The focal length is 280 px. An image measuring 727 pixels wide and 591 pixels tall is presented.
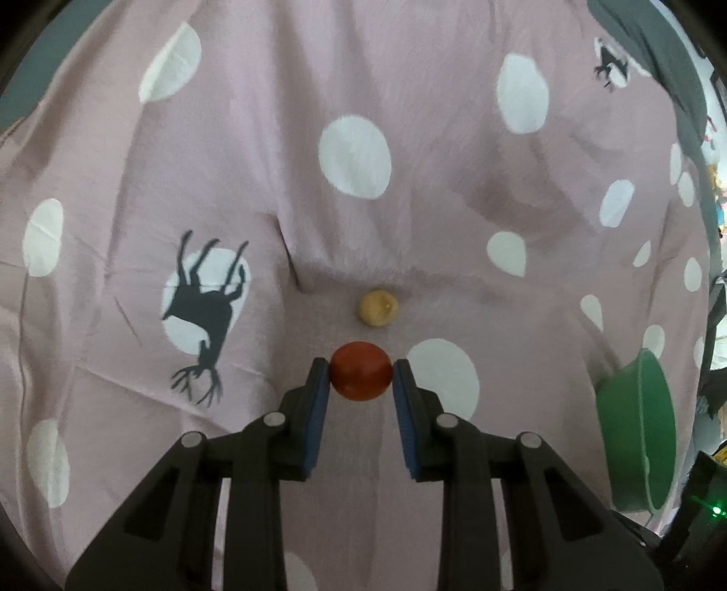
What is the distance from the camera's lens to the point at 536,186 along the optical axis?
0.23 metres

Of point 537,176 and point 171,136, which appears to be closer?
point 171,136

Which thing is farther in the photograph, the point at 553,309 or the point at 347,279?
the point at 553,309

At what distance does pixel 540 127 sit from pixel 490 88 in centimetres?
5.9

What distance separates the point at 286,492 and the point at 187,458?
9.5 cm

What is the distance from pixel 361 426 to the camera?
160 mm

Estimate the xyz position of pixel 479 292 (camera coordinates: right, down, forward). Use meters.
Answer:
(0.099, -0.005, 0.224)

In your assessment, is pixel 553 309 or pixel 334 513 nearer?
pixel 334 513

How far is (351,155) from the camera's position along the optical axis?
19.1 cm

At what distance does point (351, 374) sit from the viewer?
113 mm

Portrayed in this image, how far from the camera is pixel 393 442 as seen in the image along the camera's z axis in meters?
0.16

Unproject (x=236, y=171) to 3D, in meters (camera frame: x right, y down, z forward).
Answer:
(-0.086, -0.086, 0.162)

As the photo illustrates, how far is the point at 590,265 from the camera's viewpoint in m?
0.30

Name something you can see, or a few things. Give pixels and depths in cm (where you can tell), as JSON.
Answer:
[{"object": "small yellow fruit", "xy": [378, 308], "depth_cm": 18.7}, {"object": "bowl", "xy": [636, 436]}, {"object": "red tomato", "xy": [361, 371], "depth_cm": 11.3}]

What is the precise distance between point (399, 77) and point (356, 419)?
250 mm

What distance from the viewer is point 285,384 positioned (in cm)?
15.2

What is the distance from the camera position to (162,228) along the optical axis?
0.15 metres

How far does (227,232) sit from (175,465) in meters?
0.15
